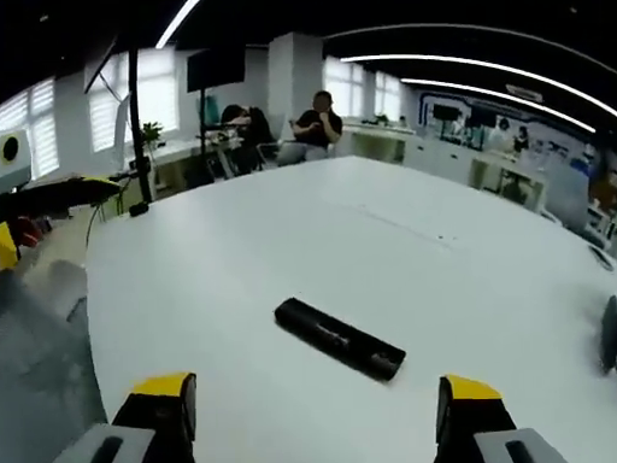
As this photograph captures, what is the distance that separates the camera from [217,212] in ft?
1.898

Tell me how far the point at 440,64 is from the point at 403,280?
524.3 cm

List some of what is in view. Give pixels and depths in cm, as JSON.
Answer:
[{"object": "remote", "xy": [339, 339], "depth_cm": 24.1}]

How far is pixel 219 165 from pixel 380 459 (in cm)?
232.3

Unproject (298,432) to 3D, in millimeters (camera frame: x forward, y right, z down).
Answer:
(163, -10, 165)

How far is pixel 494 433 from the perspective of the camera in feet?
0.145

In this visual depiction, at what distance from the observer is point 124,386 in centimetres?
17.8

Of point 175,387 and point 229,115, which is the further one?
point 229,115

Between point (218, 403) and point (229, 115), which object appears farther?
point (229, 115)

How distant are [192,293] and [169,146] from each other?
8.622 feet

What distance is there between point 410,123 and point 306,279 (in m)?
5.648

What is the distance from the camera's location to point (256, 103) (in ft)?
12.197

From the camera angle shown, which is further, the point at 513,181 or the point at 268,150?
the point at 513,181

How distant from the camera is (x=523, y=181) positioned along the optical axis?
2.984m

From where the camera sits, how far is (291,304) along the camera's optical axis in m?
0.286

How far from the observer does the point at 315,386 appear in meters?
0.206

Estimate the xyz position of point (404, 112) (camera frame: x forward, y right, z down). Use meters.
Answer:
(4.919, 2.078, -2.671)

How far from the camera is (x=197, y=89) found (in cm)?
159.0
